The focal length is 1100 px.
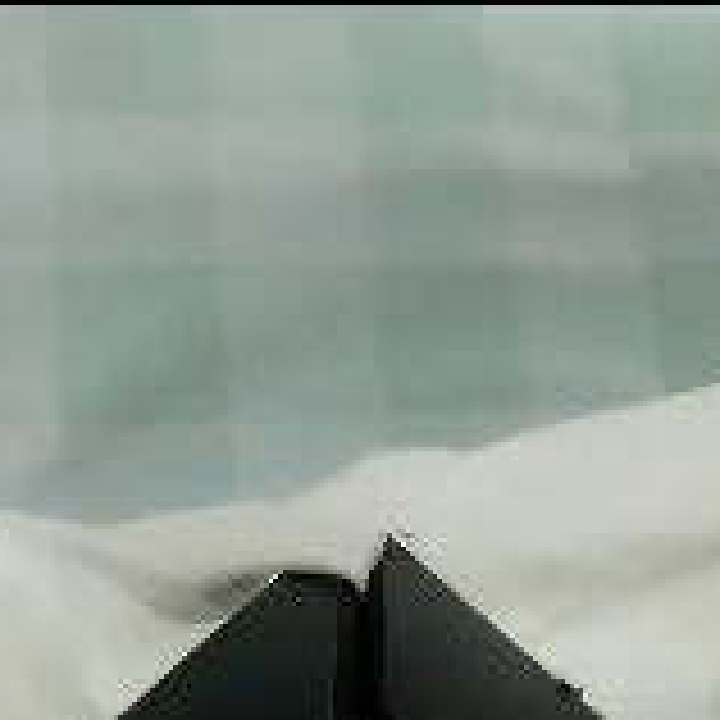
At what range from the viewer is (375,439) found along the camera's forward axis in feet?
0.892

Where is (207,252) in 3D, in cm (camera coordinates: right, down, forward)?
(-3.8, -2.7, 27.3)

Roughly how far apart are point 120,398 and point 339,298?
0.060 m

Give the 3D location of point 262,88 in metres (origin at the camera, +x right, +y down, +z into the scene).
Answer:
(-0.025, -0.070, 0.287)

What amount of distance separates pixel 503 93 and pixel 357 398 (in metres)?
0.096

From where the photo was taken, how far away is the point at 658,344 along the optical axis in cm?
29.5

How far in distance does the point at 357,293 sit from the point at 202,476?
6.1cm

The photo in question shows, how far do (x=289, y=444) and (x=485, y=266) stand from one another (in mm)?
71

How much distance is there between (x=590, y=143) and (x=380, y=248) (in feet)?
0.228

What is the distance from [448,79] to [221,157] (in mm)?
67

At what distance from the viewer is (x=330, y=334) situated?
0.276 meters

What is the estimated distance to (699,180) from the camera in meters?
0.310

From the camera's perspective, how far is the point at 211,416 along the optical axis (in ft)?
0.867

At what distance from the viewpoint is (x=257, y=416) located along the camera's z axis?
267 mm

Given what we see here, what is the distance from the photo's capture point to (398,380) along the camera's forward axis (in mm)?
277

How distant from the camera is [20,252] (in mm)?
263

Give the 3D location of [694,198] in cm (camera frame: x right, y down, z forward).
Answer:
(9.4, -4.5, 30.8)

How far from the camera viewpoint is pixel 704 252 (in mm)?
305
